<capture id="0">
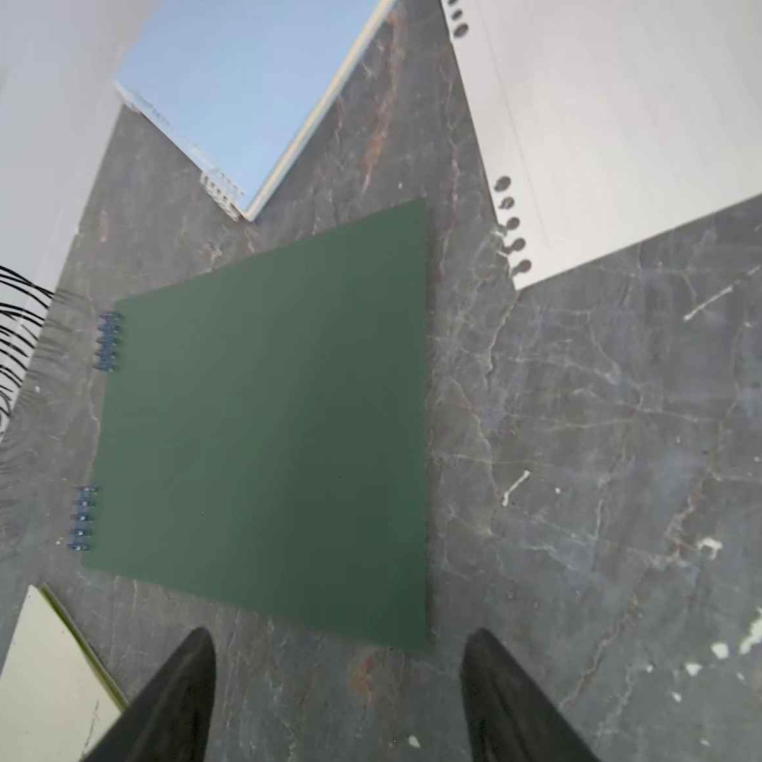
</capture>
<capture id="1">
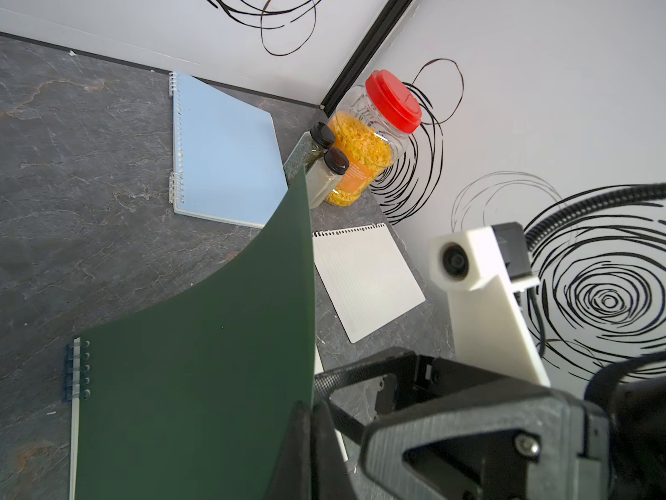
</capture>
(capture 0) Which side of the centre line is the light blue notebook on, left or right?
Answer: left
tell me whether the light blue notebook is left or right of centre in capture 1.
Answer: left
